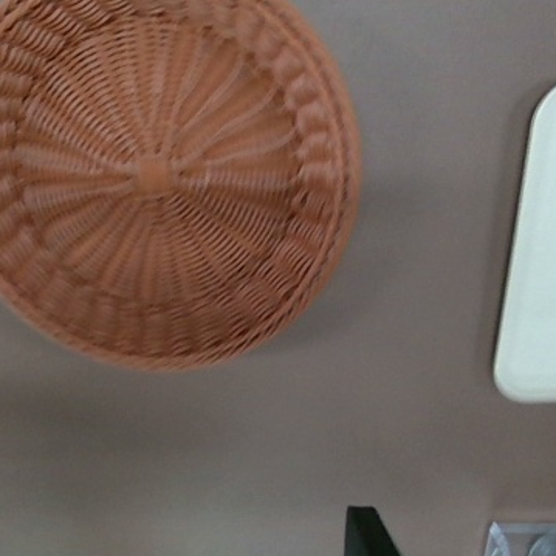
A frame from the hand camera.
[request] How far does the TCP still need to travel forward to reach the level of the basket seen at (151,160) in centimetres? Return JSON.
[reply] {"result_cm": 31.9}
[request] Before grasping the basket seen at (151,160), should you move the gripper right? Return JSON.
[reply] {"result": false}
